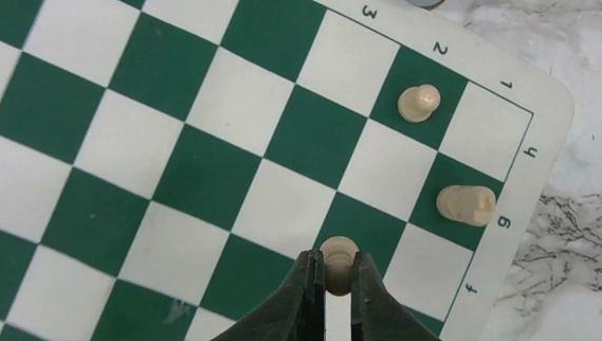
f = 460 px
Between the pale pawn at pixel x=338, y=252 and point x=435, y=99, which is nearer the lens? Looks like the pale pawn at pixel x=338, y=252.
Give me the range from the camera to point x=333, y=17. It's roughly 8.5 inches from the lens.
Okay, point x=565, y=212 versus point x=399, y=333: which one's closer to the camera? It looks like point x=399, y=333 is nearer.
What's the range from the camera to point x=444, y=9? About 8.6 inches.
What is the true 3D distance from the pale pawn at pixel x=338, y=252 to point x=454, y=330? Around 4.2 inches, point to point.
